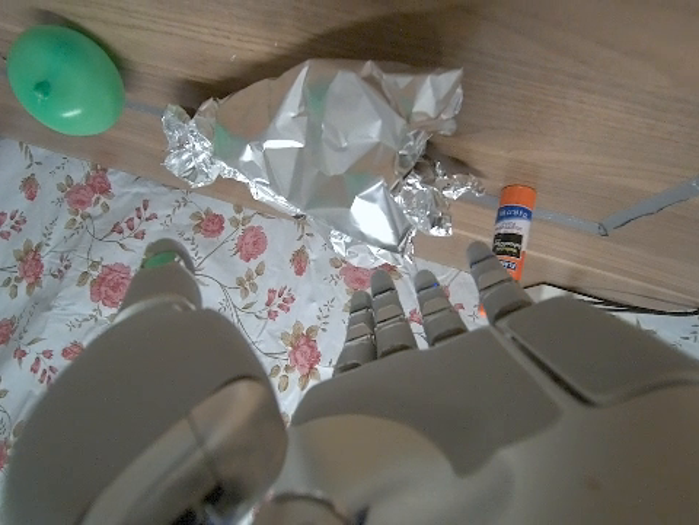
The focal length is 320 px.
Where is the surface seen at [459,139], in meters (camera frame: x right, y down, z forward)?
(0.081, -0.083, 0.242)

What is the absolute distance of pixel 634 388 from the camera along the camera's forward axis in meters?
0.052

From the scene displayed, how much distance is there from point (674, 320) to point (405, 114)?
0.602 meters

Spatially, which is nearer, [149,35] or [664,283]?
[149,35]

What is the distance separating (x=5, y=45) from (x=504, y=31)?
0.437 metres

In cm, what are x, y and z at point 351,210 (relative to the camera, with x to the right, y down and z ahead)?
(0.1, -2.6, 17.6)

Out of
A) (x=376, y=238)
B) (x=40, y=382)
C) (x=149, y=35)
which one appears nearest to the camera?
(x=376, y=238)

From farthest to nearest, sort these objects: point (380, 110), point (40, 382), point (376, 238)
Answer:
point (40, 382), point (376, 238), point (380, 110)

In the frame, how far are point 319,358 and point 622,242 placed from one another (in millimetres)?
427

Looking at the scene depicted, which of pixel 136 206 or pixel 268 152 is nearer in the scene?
pixel 268 152

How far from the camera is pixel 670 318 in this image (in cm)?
50.2

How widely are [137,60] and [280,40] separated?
0.488 feet

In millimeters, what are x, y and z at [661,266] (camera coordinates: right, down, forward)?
(319, 4, 337)

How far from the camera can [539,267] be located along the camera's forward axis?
440 mm

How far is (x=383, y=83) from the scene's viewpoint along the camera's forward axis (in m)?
0.158

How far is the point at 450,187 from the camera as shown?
262 millimetres

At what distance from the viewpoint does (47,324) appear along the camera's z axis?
1.964ft

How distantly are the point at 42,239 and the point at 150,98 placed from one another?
543 mm

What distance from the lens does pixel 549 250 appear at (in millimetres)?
377

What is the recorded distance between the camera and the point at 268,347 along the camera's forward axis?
563mm

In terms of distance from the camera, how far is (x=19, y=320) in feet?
2.024

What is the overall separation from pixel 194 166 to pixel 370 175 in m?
0.216

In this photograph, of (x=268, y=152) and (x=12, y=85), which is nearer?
(x=268, y=152)
